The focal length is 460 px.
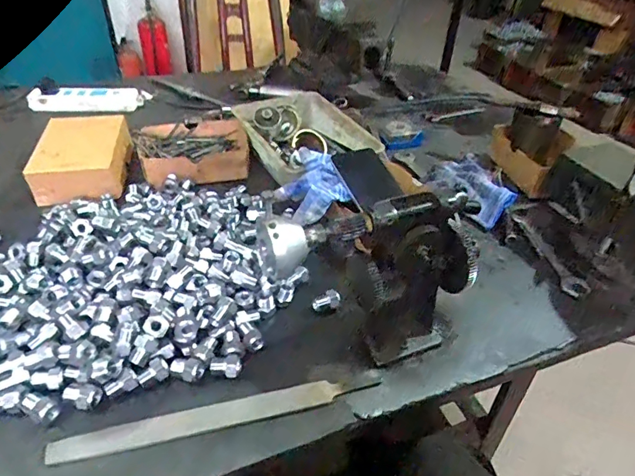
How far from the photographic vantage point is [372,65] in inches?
41.30

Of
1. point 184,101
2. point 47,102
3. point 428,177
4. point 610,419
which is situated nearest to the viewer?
point 428,177

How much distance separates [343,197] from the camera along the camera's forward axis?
63.9cm

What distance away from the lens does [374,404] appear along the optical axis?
1.446ft

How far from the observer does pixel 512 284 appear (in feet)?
1.945

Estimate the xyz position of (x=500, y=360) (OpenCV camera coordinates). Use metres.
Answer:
(0.201, 0.134, 0.504)

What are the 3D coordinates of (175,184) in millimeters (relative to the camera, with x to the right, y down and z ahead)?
(-211, -80, 683)

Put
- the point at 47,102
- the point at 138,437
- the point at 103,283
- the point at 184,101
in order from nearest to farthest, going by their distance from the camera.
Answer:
1. the point at 138,437
2. the point at 103,283
3. the point at 47,102
4. the point at 184,101

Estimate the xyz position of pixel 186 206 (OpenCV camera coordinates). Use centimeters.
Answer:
(-18.5, -4.4, 64.5)

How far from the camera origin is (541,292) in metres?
0.588

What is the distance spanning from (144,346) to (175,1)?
2079 mm

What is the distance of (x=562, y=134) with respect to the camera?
0.771 meters

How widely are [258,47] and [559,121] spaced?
1.447m

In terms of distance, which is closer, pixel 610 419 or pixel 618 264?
pixel 618 264

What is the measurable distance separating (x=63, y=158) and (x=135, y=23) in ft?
5.813

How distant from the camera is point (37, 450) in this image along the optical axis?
0.400m

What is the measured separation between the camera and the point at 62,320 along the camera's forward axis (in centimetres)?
46.0

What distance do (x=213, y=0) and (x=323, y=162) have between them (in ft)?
4.647

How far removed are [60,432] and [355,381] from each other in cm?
27.5

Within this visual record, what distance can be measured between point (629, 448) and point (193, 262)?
1.220 metres

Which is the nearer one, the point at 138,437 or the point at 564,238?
the point at 138,437

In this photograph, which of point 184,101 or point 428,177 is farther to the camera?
point 184,101

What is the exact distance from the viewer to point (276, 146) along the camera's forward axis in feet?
2.596
